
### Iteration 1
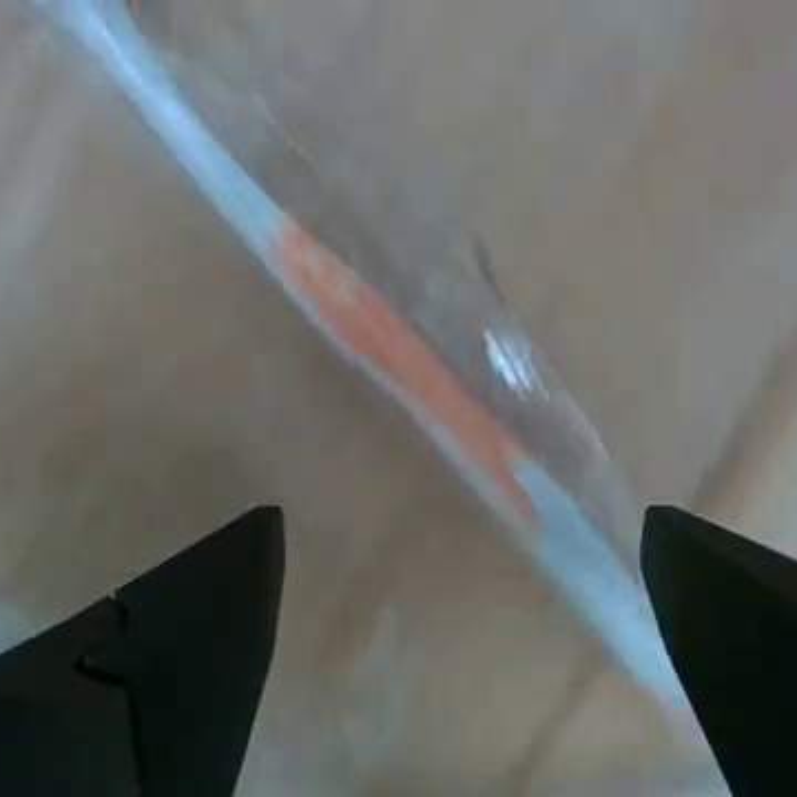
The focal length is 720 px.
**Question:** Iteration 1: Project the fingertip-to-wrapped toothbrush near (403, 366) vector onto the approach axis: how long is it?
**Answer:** 15 mm.


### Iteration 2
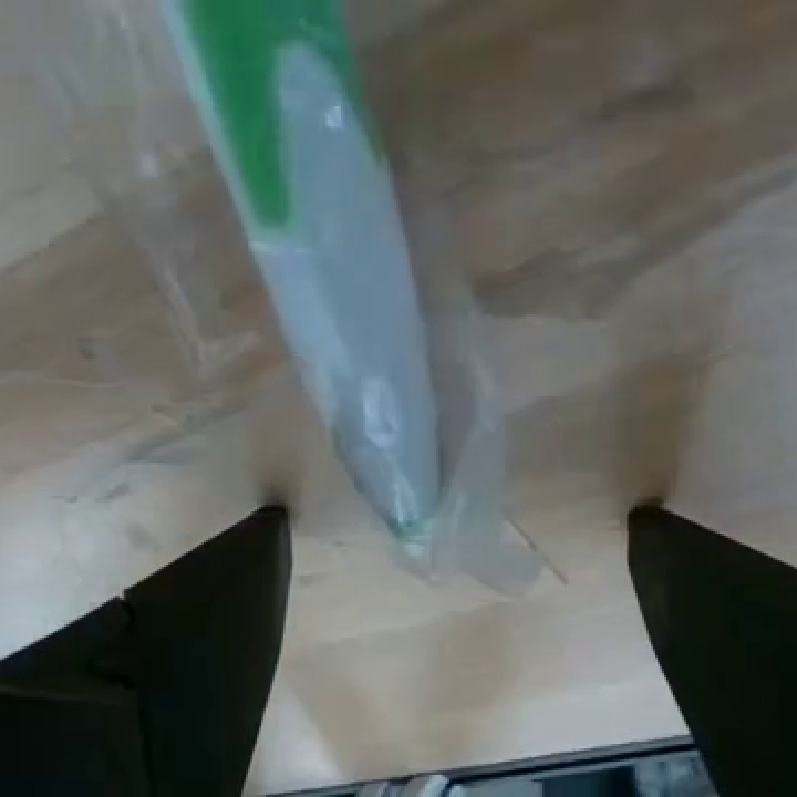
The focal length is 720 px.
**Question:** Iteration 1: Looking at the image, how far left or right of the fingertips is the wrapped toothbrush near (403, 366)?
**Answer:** 9 mm to the left.

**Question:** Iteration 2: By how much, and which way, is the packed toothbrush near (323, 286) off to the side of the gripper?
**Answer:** 18 mm to the left.

